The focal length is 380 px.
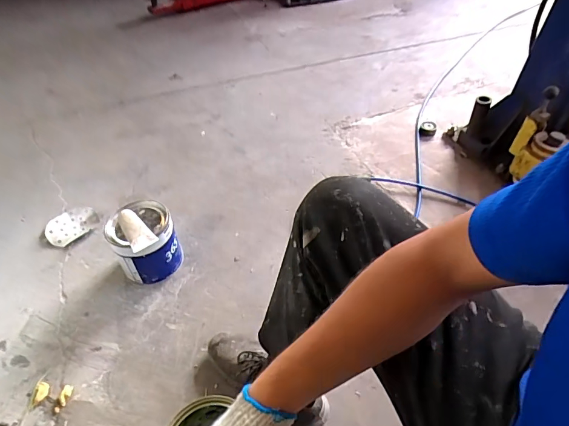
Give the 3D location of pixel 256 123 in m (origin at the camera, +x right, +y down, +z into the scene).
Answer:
(-0.111, -0.358, 1.529)

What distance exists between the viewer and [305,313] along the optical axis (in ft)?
1.83

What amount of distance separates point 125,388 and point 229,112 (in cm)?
108.8

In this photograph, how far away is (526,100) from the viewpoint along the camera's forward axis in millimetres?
1125

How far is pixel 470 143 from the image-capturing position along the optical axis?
129.7 centimetres

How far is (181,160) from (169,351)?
710 millimetres

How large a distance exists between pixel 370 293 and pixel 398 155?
1040 mm

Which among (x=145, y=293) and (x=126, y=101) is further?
(x=126, y=101)

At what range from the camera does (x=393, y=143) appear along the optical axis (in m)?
1.37

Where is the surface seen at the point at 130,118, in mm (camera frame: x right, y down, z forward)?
(-653, -399, 1614)

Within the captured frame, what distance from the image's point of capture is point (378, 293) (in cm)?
35.5

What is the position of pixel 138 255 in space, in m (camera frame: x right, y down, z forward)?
(-0.333, 0.097, 0.868)

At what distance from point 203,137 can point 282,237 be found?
619 mm

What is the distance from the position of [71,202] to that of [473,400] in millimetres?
1242

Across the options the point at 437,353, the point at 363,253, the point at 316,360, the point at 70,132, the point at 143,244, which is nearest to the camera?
the point at 316,360

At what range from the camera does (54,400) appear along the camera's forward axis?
0.78m

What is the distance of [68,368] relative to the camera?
821 mm

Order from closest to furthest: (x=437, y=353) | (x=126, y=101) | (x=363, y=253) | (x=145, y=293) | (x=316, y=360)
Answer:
(x=316, y=360) → (x=437, y=353) → (x=363, y=253) → (x=145, y=293) → (x=126, y=101)

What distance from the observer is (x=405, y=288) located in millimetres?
350

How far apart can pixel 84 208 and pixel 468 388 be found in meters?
1.14

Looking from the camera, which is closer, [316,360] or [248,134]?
[316,360]

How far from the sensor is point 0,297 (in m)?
0.97

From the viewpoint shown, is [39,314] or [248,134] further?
[248,134]
